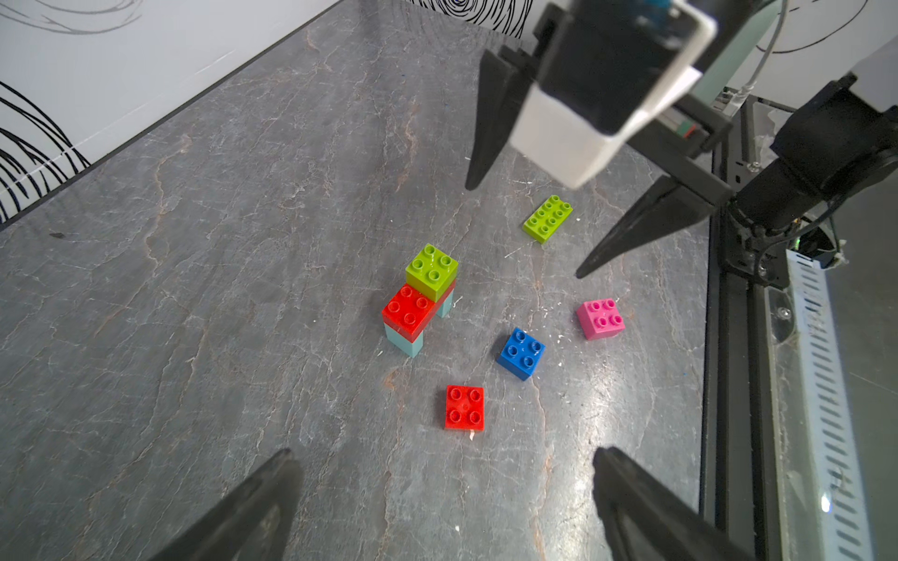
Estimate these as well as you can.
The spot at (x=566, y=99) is nine inches above the table.
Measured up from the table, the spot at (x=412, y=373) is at zero inches.
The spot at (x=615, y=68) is ten inches above the table.
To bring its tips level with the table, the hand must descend seven inches.
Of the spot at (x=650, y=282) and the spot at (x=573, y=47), the spot at (x=573, y=47) is higher.
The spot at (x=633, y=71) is ten inches above the table.
